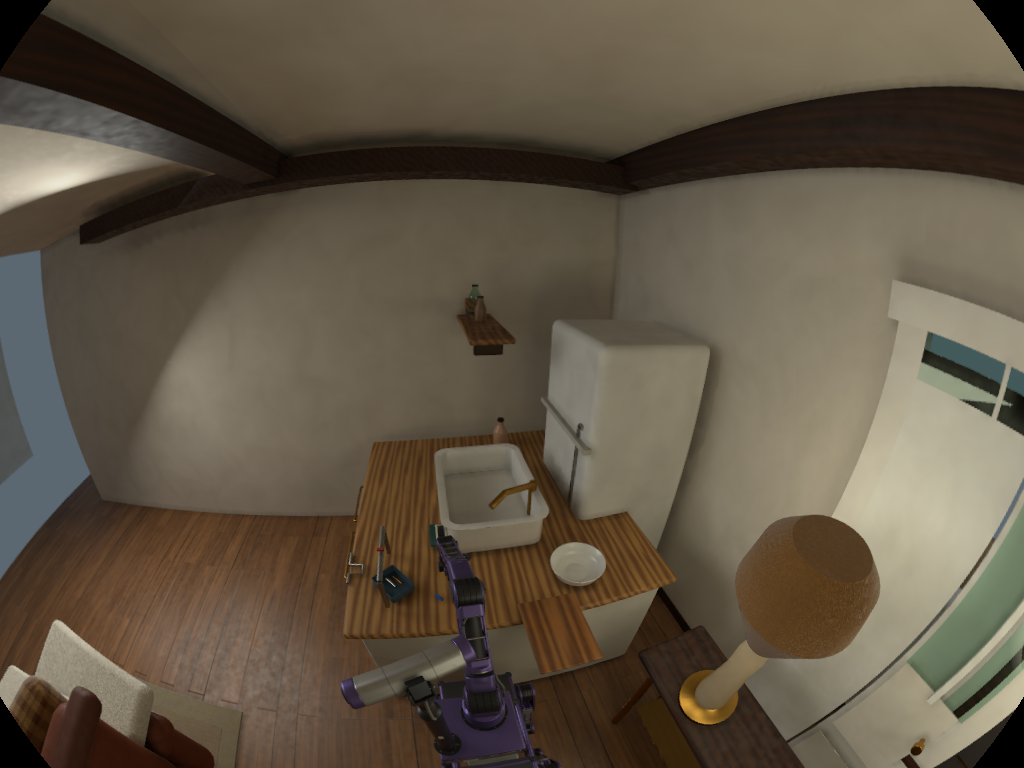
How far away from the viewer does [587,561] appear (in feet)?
5.198

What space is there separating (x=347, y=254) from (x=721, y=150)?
2.369m

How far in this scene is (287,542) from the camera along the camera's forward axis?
251.6 centimetres

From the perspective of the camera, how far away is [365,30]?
662mm

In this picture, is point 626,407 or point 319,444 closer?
point 626,407

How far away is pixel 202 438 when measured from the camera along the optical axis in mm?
2378

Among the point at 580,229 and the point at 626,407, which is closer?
the point at 626,407

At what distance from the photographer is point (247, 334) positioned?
2.236m

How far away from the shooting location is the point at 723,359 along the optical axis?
67.23 inches

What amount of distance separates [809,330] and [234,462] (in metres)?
4.102

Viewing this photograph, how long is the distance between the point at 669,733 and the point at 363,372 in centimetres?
300.4

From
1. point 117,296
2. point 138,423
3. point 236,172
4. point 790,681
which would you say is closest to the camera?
point 790,681

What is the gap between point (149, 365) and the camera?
2027 mm

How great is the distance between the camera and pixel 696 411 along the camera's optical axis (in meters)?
1.826

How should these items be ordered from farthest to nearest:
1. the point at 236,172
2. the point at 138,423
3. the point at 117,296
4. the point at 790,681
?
1. the point at 138,423
2. the point at 117,296
3. the point at 236,172
4. the point at 790,681

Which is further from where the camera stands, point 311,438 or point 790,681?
point 311,438

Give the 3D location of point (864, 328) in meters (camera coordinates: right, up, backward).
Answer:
(1.319, 0.208, -0.883)

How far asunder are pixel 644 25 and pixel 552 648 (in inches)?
83.19

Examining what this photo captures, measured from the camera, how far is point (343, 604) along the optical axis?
2.055m

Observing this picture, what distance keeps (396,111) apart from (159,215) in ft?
6.091

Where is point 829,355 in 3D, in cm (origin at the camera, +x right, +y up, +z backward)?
(128.3, 11.5, -106.2)

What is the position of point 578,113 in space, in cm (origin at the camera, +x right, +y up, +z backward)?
(33.2, 135.1, -143.4)

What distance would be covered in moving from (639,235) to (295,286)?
8.279 feet
